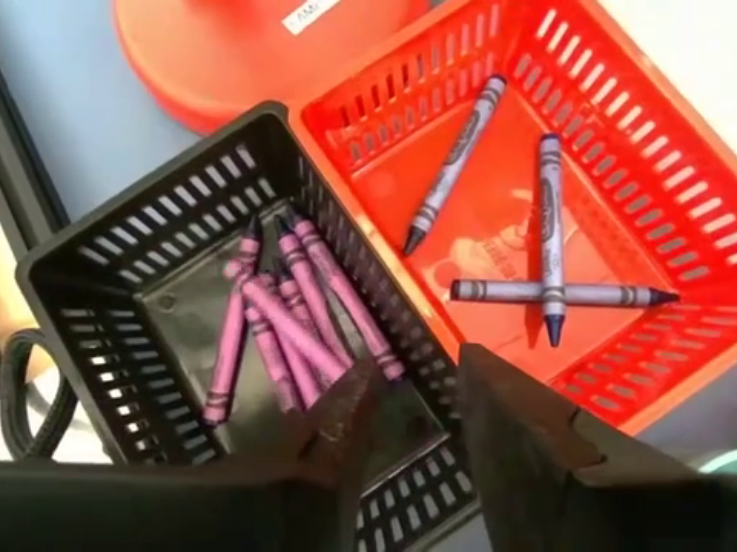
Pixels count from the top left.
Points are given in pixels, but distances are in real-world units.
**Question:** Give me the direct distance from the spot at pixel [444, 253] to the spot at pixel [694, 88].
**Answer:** approximately 13.4 centimetres

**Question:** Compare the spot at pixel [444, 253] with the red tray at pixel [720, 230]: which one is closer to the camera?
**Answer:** the red tray at pixel [720, 230]

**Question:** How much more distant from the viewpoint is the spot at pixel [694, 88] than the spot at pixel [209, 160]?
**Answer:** approximately 4.1 centimetres

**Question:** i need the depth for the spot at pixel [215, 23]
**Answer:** approximately 20.3 centimetres

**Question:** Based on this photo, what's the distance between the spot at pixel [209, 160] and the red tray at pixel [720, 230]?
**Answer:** approximately 18.8 centimetres

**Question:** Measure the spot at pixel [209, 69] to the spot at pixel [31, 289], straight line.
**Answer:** approximately 10.8 centimetres

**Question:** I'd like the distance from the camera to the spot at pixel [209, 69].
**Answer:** approximately 20.1 centimetres

